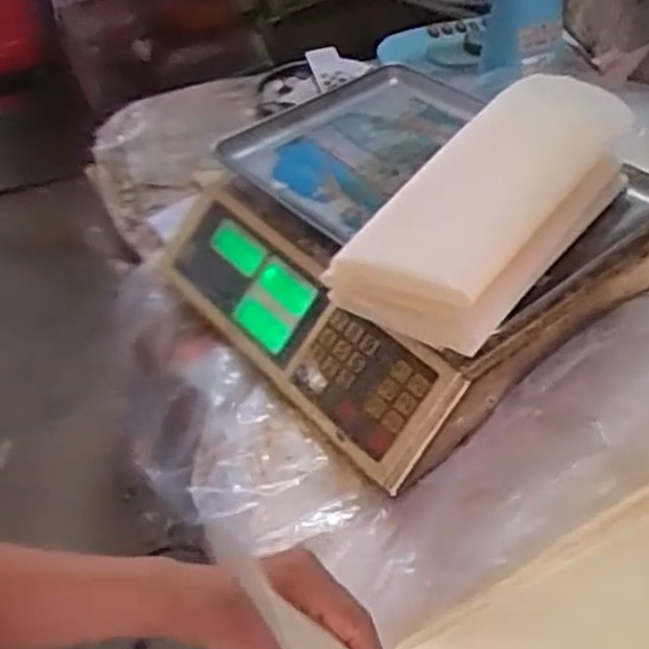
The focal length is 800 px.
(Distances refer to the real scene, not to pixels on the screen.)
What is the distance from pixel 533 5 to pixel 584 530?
0.605 m

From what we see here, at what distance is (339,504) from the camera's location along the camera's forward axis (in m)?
0.564

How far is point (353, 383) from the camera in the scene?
59.0cm

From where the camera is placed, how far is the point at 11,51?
177.4 centimetres

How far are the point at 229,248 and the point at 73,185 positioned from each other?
111.8cm

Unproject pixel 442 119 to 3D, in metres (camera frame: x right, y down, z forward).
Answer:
(0.111, -0.192, 0.751)

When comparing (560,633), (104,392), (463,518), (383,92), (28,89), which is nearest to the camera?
(560,633)

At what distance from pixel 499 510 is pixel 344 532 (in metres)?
0.108

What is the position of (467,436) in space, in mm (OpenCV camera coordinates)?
(105, 82, 588)

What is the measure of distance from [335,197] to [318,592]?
34.4cm

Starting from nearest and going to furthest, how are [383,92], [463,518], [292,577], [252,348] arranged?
[292,577], [463,518], [252,348], [383,92]

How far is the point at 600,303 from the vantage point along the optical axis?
1.995ft

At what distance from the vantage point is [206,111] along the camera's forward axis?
1003mm

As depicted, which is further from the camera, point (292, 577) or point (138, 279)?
point (138, 279)

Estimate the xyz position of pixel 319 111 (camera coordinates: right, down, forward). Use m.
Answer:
(-0.005, -0.202, 0.761)

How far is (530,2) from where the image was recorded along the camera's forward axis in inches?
34.90

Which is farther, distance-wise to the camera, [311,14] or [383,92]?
[311,14]

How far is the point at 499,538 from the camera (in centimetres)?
54.1

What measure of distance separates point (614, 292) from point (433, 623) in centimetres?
28.3

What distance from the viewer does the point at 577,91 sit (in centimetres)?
60.4

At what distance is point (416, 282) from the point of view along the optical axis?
19.62 inches

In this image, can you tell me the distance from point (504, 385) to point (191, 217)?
0.381m

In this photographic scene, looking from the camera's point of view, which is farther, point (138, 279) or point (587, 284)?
point (138, 279)
